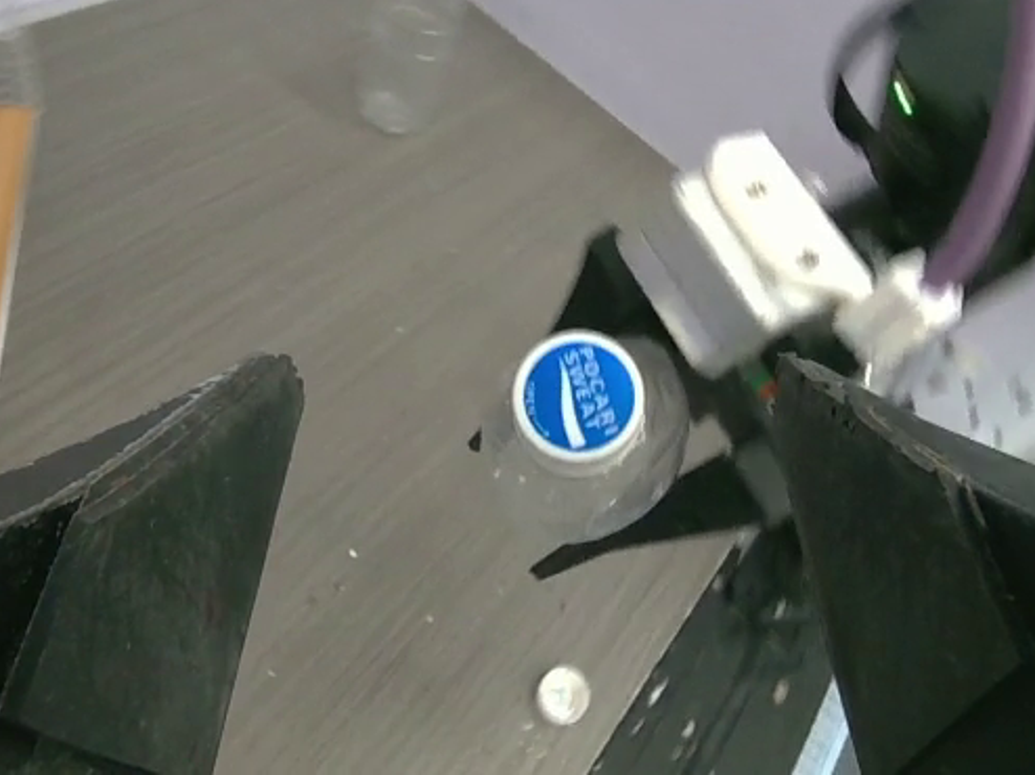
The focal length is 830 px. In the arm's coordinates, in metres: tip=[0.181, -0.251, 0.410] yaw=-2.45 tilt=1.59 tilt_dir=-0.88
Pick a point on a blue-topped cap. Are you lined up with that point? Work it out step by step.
Blue-topped cap: at (577, 396)
Spot straight below the gripper: (286, 770)
Gap right in the picture ≈ 0.018 m
Gap up in the picture ≈ 0.014 m
Picture right, in the arm's axes = (cos(yaw), sin(yaw)) = (cos(-2.45), sin(-2.45)) = (-0.770, -0.638)
Picture up, in the arm's axes = (-sin(yaw), cos(yaw)) = (0.638, -0.770)
Move = gap right × picture right + gap up × picture up = 0.018 × (-0.770, -0.638) + 0.014 × (0.638, -0.770) = (-0.005, -0.022) m
Target = tip + move = (0.181, -0.251) + (-0.005, -0.022) = (0.176, -0.273) m
Distance to move = √((-0.005)² + (-0.022)²) = 0.023 m
Lined up (within 0.02 m)? 0.023 ≥ 0.02, so no
